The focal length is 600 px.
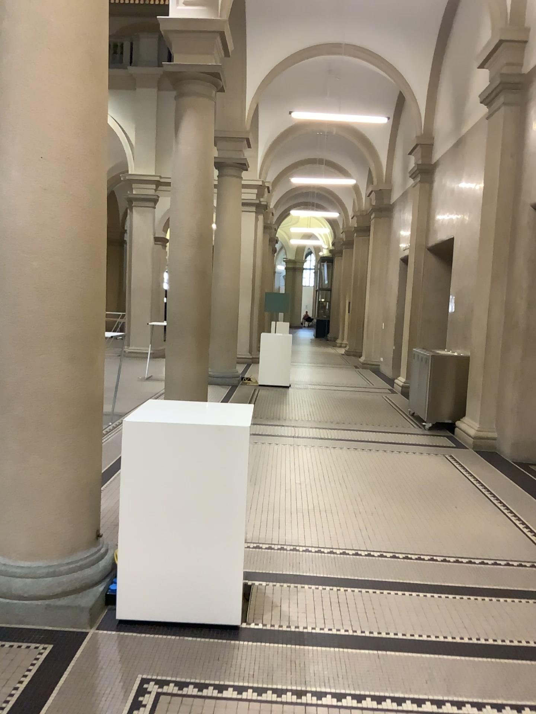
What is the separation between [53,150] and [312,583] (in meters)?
2.64

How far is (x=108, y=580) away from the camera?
3.06 meters

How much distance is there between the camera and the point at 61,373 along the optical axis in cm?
285

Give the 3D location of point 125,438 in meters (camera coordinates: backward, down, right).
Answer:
(-2.81, 0.42, -0.67)

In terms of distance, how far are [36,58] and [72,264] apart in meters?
0.94

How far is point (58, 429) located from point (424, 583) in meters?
2.21

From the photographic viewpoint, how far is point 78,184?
283 centimetres

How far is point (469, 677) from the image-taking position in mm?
2559

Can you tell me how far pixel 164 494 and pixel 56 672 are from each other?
0.84 meters

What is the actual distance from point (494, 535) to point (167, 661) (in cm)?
258

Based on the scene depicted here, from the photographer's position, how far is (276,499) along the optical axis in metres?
4.73

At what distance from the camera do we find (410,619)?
3.03m

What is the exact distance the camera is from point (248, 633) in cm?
283

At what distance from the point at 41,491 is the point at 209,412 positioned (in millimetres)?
891

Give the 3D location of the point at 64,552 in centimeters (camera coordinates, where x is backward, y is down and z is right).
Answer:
(-299, 102, -102)

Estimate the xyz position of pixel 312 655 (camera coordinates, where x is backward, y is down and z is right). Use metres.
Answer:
(-2.67, 1.38, 0.21)

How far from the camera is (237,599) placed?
289 centimetres

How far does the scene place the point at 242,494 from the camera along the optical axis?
9.24ft
